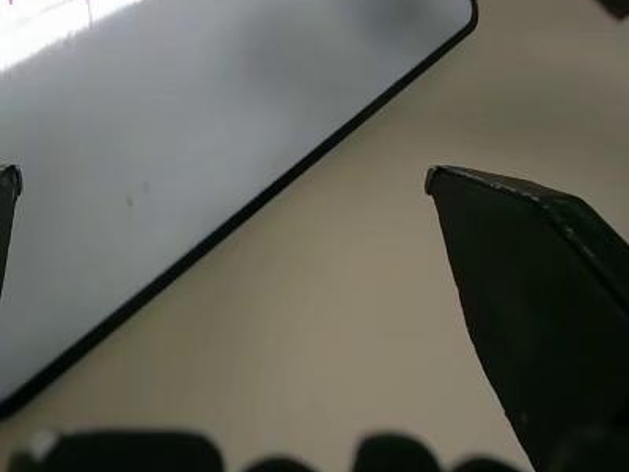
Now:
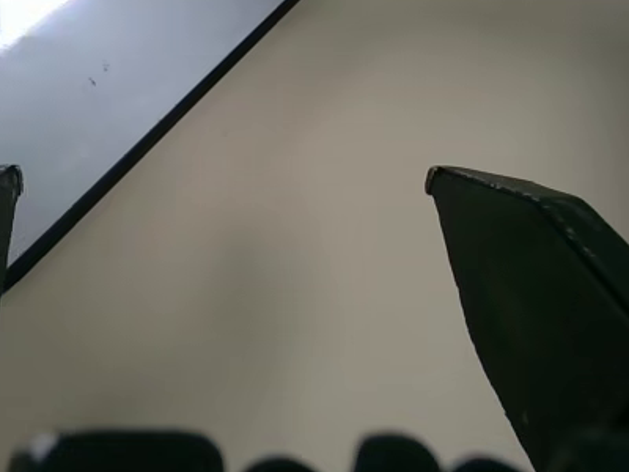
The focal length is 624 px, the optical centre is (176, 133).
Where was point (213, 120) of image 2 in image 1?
[252, 241]
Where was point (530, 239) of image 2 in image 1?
on the gripper
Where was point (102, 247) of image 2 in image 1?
[119, 366]
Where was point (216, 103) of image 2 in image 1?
[258, 222]
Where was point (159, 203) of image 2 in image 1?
[183, 326]
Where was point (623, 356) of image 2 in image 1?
on the gripper
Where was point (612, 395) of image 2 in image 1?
on the gripper
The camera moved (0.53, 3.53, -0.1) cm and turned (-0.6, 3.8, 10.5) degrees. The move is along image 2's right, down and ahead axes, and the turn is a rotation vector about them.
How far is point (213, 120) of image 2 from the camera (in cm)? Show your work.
Same point in image 1: (252, 241)
Lens distortion: small
Without the rotation = (252, 241) rotated by (0.6, -3.8, -10.5) degrees = (228, 222)
Disparity in y = 222 - 120 = 102 px
Pixels from centre = 222 - 133 = 89 px
Depth = (focal length · move down - pixels from centre · move ahead) / disparity = (624 · 3.53 - 89 · (-0.1)) / 102 = (2202.72 - (-8.9)) / 102 = 2211.62 / 102 = 21.7 cm
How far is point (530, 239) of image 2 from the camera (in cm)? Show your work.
Same point in image 1: it moves with the camera, so can't triangulate
Estimated depth ≈ 7.6 cm
